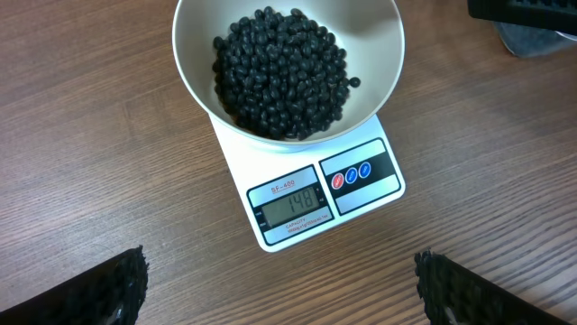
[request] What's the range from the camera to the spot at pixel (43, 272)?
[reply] 10 inches
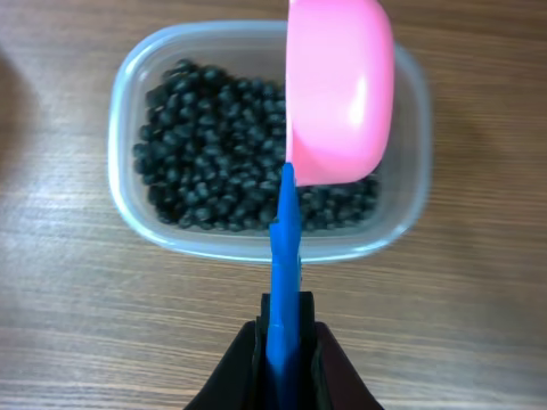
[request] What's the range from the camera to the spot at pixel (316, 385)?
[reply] 3 inches
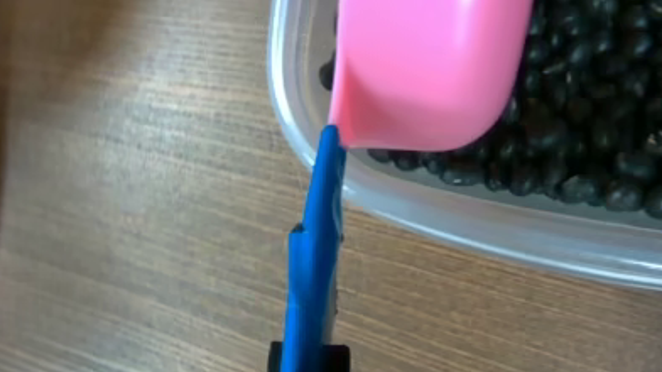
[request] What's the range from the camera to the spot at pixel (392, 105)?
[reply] 5 inches
